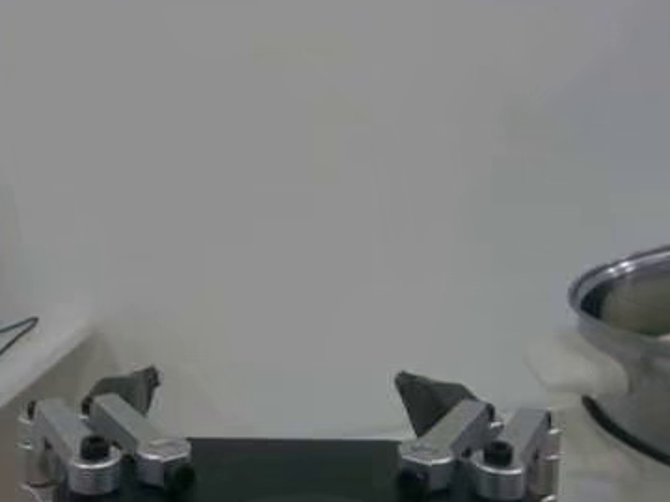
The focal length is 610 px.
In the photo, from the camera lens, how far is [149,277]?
2.494 feet

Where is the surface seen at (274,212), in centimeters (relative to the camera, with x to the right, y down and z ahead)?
(-7.5, -4.7, 74.8)

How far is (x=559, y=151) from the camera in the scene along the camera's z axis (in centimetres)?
73.5

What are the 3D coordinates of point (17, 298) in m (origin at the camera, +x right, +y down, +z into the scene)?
(-0.419, 0.063, 0.766)

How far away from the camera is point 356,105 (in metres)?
0.730

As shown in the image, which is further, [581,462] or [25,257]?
[25,257]

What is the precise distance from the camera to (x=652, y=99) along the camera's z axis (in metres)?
0.727

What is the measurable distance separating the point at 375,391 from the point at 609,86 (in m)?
0.445

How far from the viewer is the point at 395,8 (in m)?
0.716

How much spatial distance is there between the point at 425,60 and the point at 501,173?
0.159 meters

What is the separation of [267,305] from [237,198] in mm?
139

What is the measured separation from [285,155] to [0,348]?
409 mm

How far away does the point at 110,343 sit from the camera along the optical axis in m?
0.772

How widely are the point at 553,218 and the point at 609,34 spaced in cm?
21.3

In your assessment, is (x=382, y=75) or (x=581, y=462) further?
(x=382, y=75)

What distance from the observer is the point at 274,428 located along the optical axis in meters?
0.784

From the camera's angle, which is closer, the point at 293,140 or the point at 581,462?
the point at 581,462

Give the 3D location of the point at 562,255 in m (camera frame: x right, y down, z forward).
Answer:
(0.262, 0.005, 0.751)

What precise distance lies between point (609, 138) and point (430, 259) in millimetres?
241

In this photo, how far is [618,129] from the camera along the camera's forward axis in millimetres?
731

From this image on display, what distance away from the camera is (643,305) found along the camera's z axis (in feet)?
1.715
